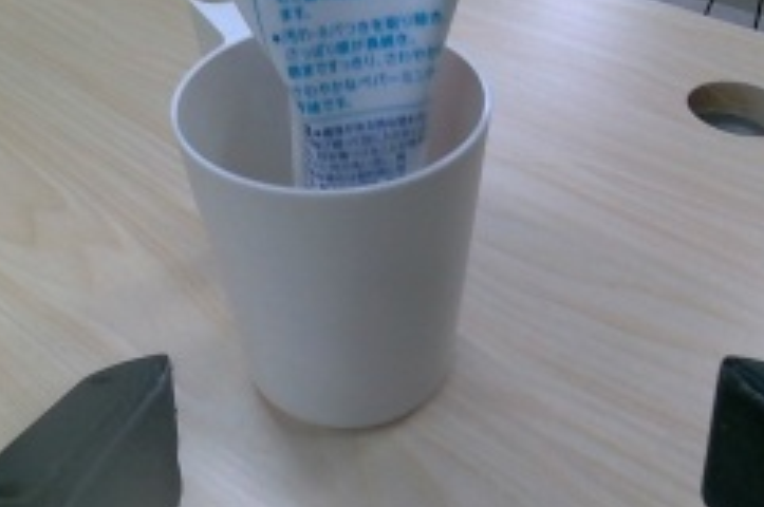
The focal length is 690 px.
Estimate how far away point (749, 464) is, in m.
0.086
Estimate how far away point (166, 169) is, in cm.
31.1
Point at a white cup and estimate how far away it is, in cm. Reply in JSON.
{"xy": [340, 261], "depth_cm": 15.5}
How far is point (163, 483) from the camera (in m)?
0.090
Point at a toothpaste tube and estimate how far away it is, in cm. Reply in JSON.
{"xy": [350, 23], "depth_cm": 13.4}
